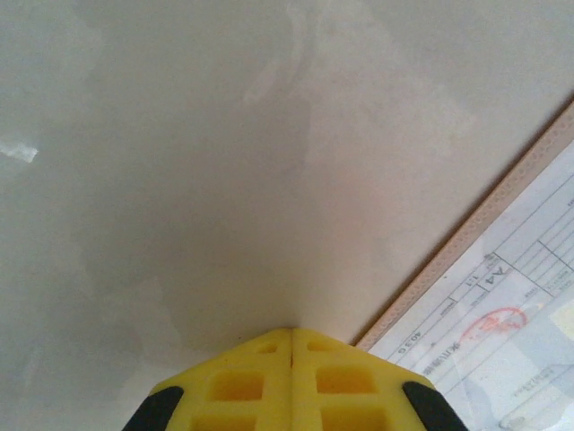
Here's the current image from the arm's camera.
Operator: Camera-to-spot at (137, 397) range?
Robot: 3.4 inches
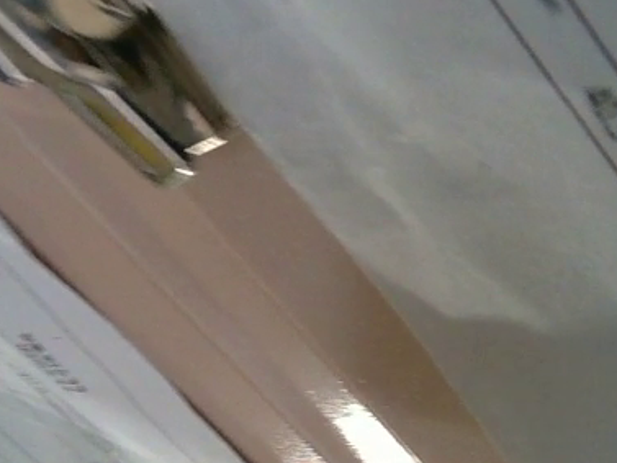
Operator: Camera-to-spot at (51, 460) range?
Robot: 7.0 inches
